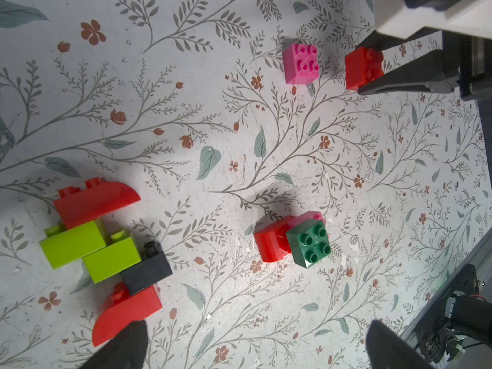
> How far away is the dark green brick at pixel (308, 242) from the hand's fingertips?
4.6 in.
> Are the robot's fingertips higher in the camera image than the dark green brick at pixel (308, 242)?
No.
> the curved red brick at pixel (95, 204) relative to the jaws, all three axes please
4.2 in to the left, 0.7 in up and 2.9 in forward.
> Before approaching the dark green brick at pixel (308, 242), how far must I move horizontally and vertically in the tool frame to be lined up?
1.9 in to the right and 1.3 in down.
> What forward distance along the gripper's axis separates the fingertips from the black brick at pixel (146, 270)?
2.6 in.
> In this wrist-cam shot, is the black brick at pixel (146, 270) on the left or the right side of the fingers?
Left.
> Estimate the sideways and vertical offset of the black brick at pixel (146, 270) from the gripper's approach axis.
3.1 in to the left and 1.2 in down.
